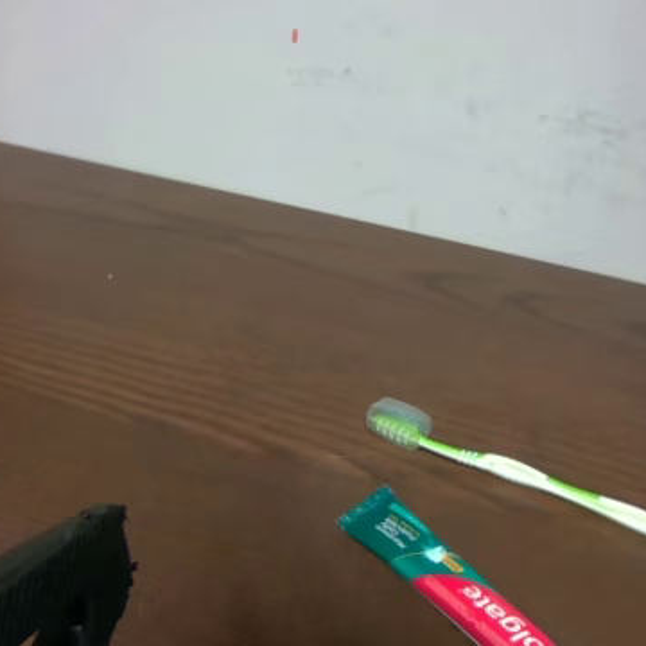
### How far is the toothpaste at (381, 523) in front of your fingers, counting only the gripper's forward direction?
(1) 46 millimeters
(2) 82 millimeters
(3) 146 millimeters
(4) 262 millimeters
(3)

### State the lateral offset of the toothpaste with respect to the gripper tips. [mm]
6 millimeters to the left.

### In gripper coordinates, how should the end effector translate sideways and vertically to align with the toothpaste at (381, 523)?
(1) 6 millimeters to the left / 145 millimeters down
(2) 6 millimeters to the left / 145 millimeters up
(1)

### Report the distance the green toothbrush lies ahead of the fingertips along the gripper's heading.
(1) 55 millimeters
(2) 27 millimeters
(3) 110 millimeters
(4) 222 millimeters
(4)

